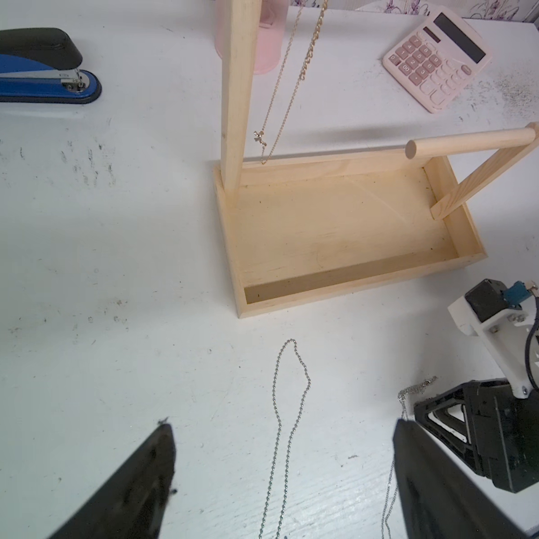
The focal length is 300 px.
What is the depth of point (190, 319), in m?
0.301
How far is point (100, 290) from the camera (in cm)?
29.1
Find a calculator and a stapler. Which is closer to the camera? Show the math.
Calculator: pixel (434, 62), depth: about 47.2 cm
Stapler: pixel (21, 64), depth: about 29.9 cm
Compare the depths: 29.9 < 47.2
Closer to the camera: stapler
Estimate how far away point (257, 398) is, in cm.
29.4
